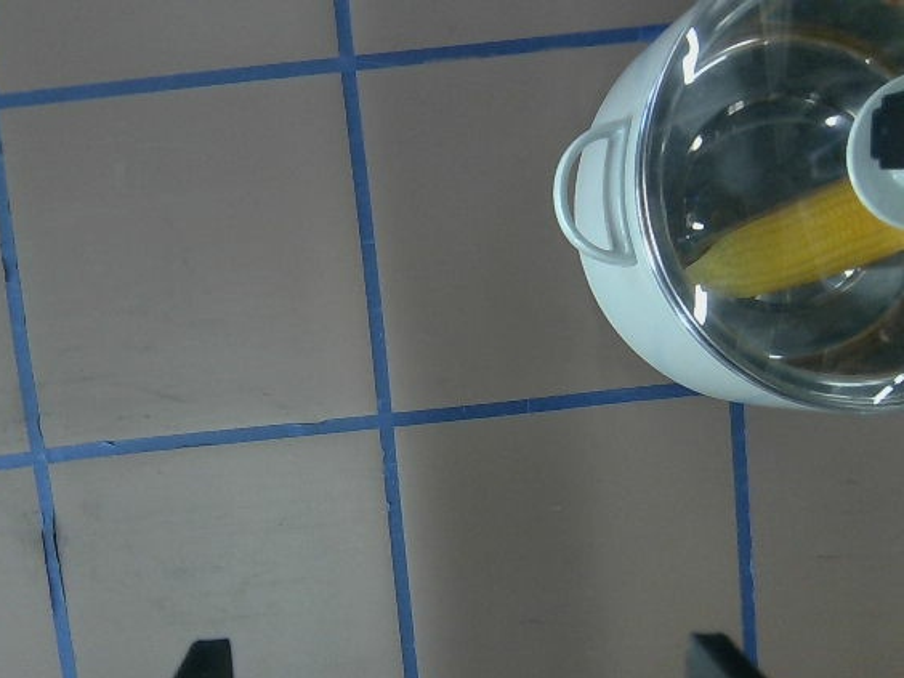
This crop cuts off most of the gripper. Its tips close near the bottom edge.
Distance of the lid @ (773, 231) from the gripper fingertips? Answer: 351 mm
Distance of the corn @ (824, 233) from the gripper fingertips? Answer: 363 mm
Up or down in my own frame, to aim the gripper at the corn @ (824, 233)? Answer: up
